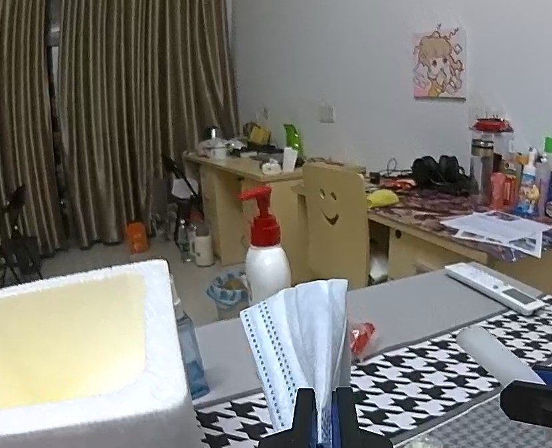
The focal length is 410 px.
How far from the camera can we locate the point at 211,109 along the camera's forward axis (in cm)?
376.6

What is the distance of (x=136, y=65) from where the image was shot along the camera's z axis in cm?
340.1

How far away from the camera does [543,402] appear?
130 mm

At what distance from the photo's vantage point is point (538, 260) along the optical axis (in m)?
0.85

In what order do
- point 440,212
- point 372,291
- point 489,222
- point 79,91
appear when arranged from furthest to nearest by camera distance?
1. point 79,91
2. point 440,212
3. point 489,222
4. point 372,291

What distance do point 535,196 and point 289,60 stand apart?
208.9cm

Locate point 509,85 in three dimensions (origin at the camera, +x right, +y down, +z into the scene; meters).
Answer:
(0.802, -0.531, 1.231)

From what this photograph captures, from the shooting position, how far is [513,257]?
29.97 inches

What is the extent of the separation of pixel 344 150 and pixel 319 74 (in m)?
0.55

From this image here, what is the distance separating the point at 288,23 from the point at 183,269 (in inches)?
74.52

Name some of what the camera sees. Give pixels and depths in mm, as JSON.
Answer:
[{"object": "blue face mask", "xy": [303, 344], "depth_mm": 134}]

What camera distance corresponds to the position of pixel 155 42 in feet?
11.20

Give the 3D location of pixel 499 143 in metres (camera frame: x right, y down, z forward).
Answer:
(0.749, -0.306, 1.241)

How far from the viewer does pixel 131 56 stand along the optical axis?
10.998 ft

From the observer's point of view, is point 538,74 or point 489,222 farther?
point 538,74

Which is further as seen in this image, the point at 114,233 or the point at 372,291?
the point at 114,233

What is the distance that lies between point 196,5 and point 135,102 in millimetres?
1090

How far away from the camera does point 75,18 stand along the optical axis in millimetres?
3037
